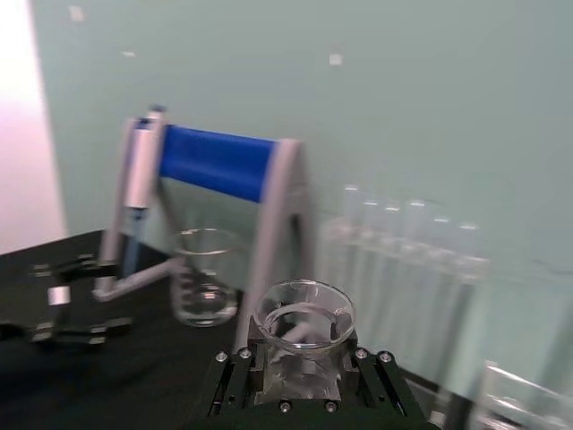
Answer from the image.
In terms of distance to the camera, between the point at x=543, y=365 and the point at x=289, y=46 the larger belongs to the point at x=289, y=46.
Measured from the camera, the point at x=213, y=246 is 53.1 cm away.
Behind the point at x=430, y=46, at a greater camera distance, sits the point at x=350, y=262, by 10.5 cm.
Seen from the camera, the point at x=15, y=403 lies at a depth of 36.2 cm.
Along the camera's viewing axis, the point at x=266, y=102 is 47.7 cm out.
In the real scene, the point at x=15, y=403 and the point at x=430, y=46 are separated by 55.4 cm, point to point.
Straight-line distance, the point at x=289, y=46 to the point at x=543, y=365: 44.8 cm.
